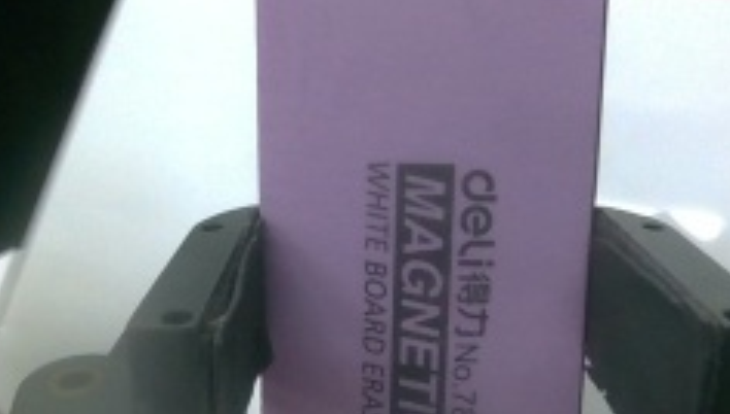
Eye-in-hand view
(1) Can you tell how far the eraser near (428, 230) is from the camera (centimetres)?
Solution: around 8.8 cm
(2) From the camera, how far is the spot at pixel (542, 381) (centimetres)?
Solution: around 8.8 cm
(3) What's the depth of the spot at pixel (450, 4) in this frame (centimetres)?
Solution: around 8.6 cm
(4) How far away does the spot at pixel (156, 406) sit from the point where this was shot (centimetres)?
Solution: around 6.8 cm
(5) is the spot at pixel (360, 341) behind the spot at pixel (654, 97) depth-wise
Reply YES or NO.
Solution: NO
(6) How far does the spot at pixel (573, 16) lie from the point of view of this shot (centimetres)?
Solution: around 8.5 cm
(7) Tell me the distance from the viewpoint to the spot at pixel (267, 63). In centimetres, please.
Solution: around 8.8 cm
